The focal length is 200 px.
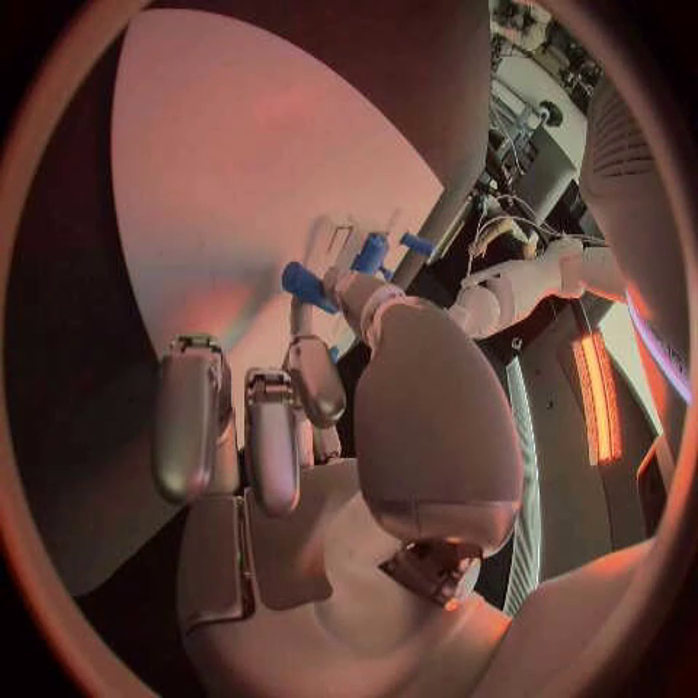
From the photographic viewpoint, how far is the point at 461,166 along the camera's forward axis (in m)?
0.268

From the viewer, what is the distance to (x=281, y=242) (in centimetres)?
10.6

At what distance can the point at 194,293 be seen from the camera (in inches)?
3.07

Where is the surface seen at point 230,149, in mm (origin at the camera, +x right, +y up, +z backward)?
(-44, 62, -52)

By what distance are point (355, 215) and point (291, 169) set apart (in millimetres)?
77

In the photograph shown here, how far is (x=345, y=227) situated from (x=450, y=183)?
30.8 cm

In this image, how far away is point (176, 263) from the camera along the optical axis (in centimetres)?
6.2

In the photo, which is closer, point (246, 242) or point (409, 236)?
point (246, 242)

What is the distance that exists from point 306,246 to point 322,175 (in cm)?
4.1

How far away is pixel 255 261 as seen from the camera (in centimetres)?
10.0

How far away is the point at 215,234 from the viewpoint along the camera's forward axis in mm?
71

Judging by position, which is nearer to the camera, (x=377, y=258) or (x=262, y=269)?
(x=262, y=269)

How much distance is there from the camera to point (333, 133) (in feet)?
0.260

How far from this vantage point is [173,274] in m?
0.064

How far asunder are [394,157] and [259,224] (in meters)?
0.121

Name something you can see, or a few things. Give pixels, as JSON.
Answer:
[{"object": "blue peg", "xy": [309, 281]}]

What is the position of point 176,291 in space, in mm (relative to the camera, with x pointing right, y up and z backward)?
(-78, 21, -69)

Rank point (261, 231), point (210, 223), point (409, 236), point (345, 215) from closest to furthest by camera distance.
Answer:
point (210, 223) → point (261, 231) → point (345, 215) → point (409, 236)
